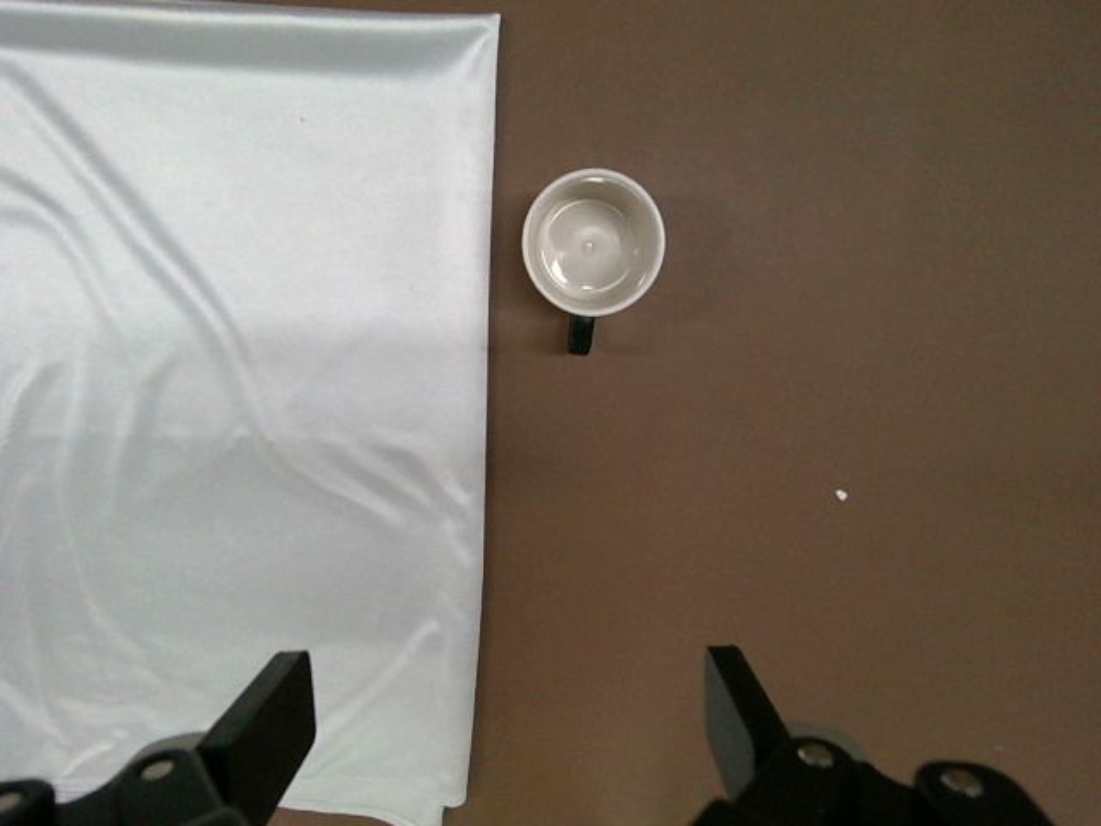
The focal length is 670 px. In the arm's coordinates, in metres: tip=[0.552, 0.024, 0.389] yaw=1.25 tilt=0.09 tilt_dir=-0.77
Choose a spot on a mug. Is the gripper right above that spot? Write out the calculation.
Mug: pixel (594, 240)
Where the gripper would land: (556, 392)
Error right in the image: about 0.030 m
Error up in the image: about 0.121 m
Image right, in the arm's axes = (cos(yaw), sin(yaw)) = (cos(1.25), sin(1.25)) = (0.315, 0.949)
Image up, in the arm's axes = (-sin(yaw), cos(yaw)) = (-0.949, 0.315)
Move = error right * image right + error up * image up = 0.030 * (0.315, 0.949) + 0.121 * (-0.949, 0.315) = (-0.105, 0.067) m
New position = tip + move = (0.552, 0.024) + (-0.105, 0.067) = (0.447, 0.091) m
Length of the move = sqrt((-0.105)^2 + 0.067^2) = 0.125 m
Lined up (within 0.02 m)? 0.125 >= 0.02, so no
